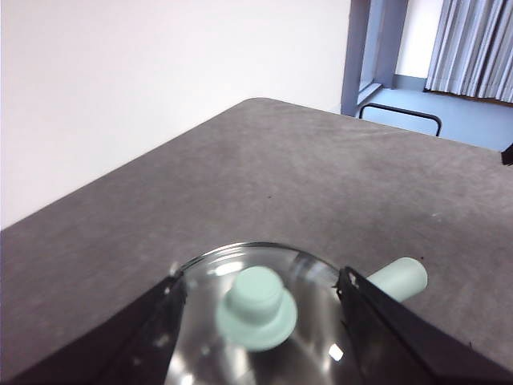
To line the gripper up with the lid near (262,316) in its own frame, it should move 1 millimeter left and 70 millimeters down.
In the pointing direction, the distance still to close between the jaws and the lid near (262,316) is 68 millimeters.
